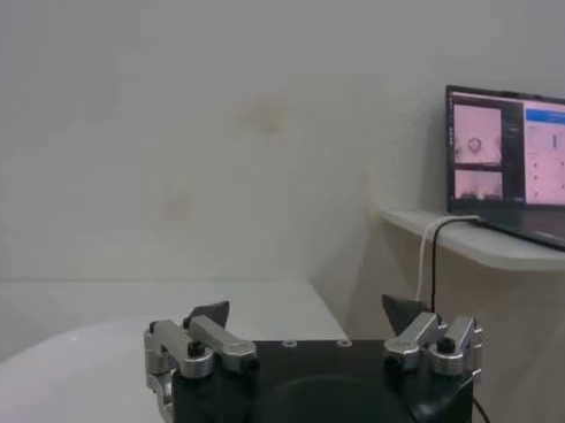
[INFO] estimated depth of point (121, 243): 0.708 m
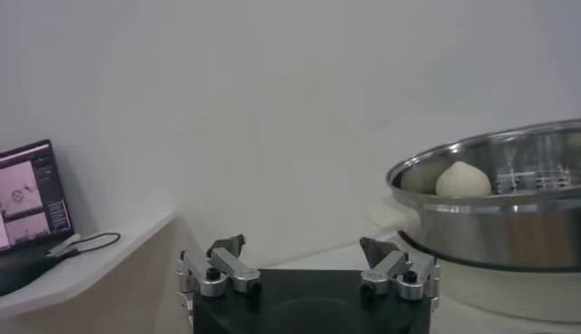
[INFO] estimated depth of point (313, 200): 0.745 m
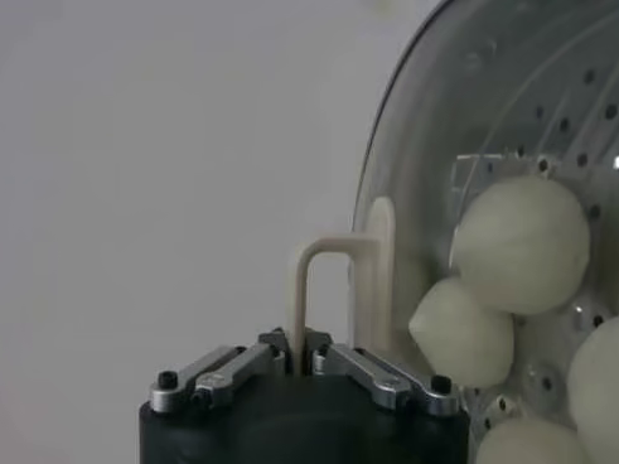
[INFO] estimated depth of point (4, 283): 0.481 m
